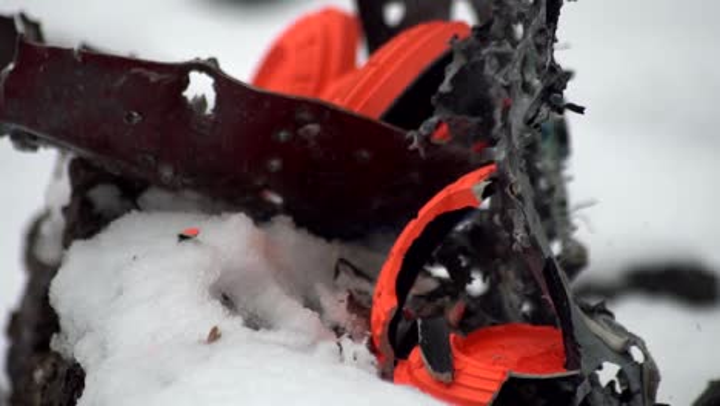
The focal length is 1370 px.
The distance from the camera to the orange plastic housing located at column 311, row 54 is 76.3 cm.
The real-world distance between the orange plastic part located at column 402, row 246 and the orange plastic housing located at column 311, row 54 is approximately 22.0 cm.
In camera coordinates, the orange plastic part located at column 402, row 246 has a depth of 57.3 cm.
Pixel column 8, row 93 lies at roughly 61.0 cm from the camera.
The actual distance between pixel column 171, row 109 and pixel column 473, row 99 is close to 13.7 cm.
